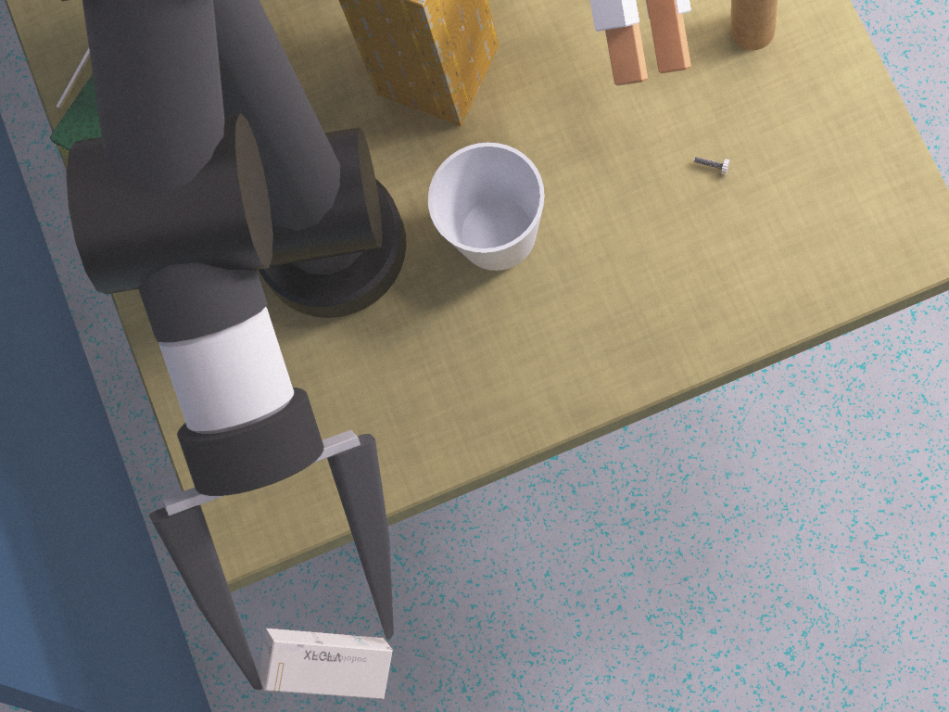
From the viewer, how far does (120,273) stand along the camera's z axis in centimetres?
105.9

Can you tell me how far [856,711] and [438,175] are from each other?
863 millimetres

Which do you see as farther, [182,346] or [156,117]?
[182,346]

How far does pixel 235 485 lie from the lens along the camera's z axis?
108.6cm

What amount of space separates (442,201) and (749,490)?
749mm

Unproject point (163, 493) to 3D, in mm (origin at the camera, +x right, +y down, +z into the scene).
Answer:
(-342, 151, 2119)

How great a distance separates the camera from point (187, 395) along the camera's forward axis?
1086mm

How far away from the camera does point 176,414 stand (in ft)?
4.763

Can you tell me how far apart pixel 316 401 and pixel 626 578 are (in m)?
0.684

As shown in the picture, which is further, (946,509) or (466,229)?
(946,509)

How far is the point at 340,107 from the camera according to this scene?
1506 millimetres

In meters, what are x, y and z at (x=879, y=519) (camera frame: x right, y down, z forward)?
(0.425, 0.171, 2.020)

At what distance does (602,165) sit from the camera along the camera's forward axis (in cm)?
146.7

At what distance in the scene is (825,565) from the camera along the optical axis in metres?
2.013

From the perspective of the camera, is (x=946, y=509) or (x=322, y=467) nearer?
(x=322, y=467)

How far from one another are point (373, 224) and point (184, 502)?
321 millimetres

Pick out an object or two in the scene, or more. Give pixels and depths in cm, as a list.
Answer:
- cup [487, 204]: 146.5 cm

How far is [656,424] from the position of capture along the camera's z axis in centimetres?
207.6
